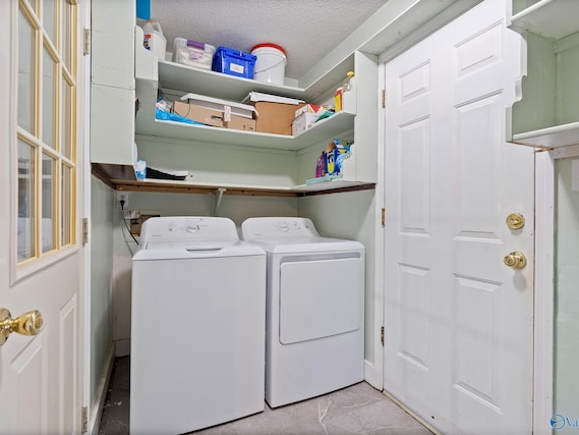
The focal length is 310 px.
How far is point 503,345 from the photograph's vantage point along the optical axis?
4.37 feet

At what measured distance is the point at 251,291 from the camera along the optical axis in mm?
1720

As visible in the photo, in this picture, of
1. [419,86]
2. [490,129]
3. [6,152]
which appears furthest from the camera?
[419,86]

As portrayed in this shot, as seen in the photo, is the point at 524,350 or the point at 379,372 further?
the point at 379,372

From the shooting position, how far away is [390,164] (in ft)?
6.29

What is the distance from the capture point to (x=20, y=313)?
69cm

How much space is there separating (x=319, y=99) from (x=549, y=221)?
184 centimetres

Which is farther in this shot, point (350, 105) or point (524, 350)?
point (350, 105)

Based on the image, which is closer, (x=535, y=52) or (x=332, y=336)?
(x=535, y=52)

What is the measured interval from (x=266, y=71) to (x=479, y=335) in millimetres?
2126

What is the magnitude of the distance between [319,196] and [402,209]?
909 millimetres

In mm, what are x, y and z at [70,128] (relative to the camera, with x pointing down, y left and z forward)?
(-351, 868, 1199)

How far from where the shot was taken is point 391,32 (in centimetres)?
175

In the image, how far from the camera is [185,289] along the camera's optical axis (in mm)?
1559

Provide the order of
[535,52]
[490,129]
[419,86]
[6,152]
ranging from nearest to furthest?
1. [6,152]
2. [535,52]
3. [490,129]
4. [419,86]

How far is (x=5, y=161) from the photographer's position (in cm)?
61

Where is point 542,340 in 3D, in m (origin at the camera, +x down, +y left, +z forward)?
(0.47, -0.96, 1.20)

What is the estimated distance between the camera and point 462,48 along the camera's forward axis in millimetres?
1508

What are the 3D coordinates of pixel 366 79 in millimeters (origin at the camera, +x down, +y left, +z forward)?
(-861, -482, 1946)

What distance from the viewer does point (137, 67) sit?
150 centimetres

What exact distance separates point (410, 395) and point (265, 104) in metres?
2.15

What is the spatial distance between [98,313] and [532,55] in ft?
7.51

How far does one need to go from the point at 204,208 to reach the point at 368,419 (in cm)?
186
